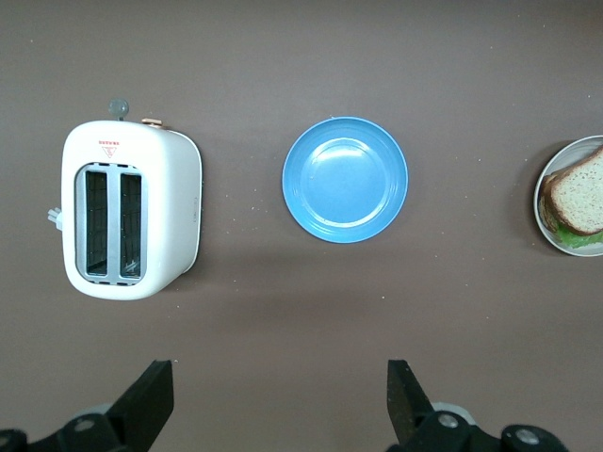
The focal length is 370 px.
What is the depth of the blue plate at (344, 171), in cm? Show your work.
True span ≈ 19.7 cm
Opposite edges: (345, 117), (345, 242)
Apparent span = 242 - 117 = 125 px
Depth = focal length * true span / apparent span = 370 * 19.7 / 125 = 58.3 cm
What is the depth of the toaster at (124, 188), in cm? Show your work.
True span ≈ 21.6 cm
Opposite edges: (121, 298), (127, 122)
Apparent span = sqrt((127 - 121)^2 + (298 - 122)^2) = 176 px
Depth = focal length * true span / apparent span = 370 * 21.6 / 176 = 45.4 cm
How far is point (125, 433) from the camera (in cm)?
11.2
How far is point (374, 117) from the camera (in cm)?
58.5
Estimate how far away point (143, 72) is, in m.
0.565
